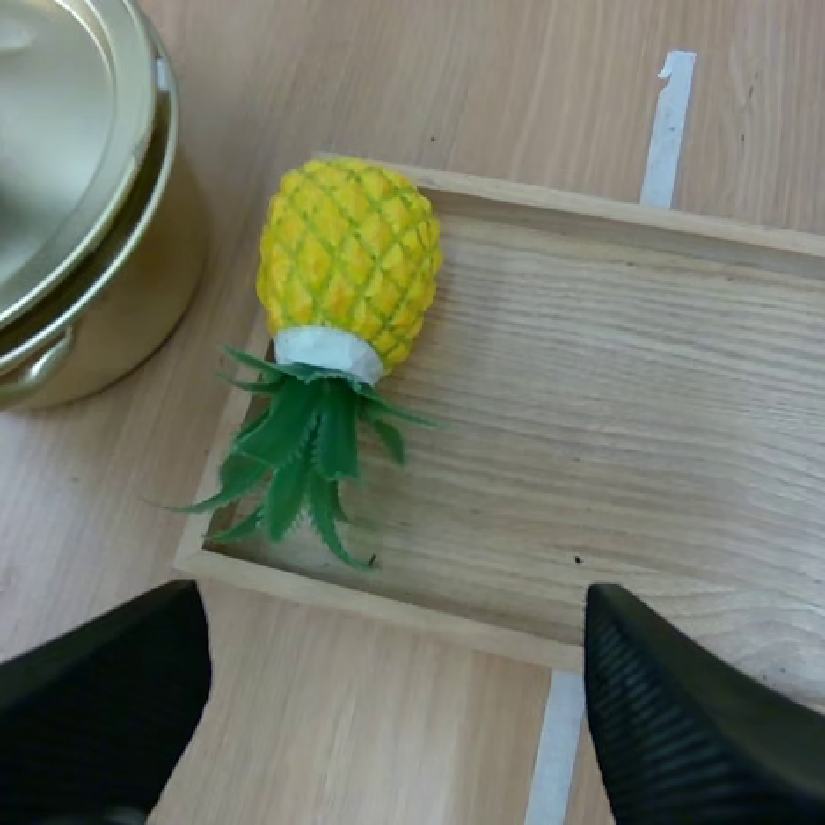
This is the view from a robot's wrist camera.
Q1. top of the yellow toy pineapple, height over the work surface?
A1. 2.6 in

